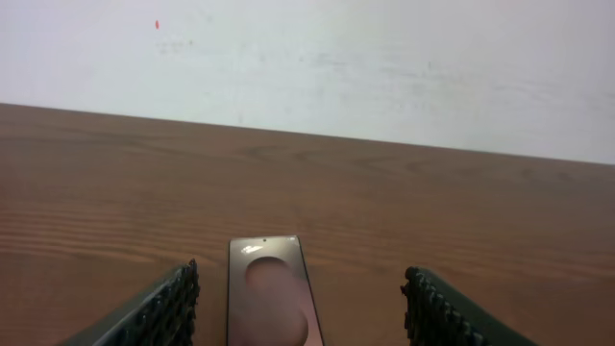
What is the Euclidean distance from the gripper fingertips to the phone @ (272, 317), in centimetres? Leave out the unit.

19

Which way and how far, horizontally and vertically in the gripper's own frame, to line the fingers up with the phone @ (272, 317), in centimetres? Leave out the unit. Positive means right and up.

(-3, -15)

